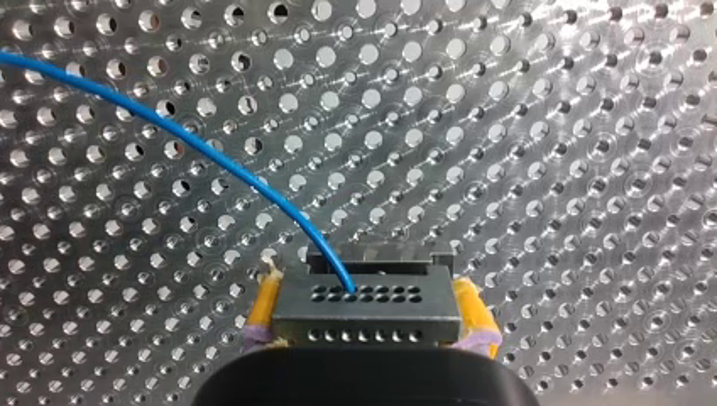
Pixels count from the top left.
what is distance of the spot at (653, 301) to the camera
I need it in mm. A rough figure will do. 284 millimeters
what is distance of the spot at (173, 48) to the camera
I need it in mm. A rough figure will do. 244 millimeters
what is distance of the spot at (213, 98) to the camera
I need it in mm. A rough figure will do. 251 millimeters
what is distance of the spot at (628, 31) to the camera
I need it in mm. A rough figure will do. 236 millimeters
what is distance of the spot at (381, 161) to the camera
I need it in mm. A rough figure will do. 260 millimeters
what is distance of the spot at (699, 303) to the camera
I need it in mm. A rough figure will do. 284 millimeters
